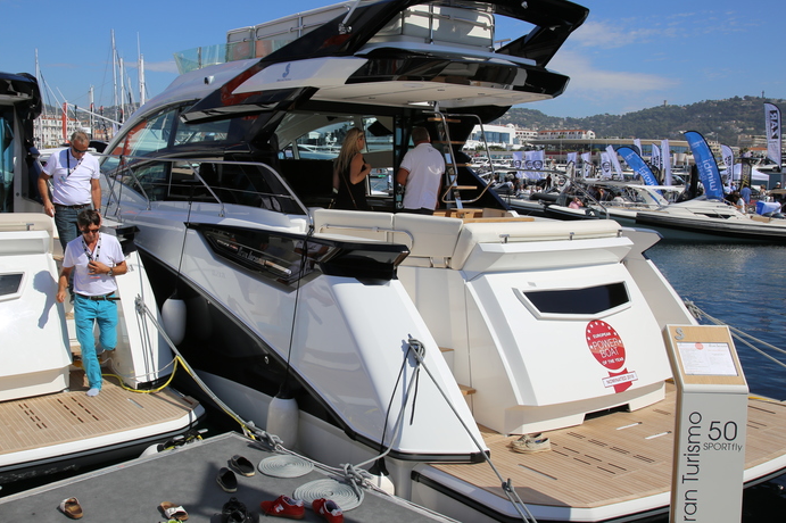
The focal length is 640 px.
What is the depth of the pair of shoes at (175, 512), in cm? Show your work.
Endpoints: (158, 507), (188, 517)
True size ≈ 15.7 cm
Apparent size = √((188 - 158)² + (517 - 507)²) = 32 px
Distance = focal length · true size / apparent size = 640 · 15.7 / 32 = 314.0 cm
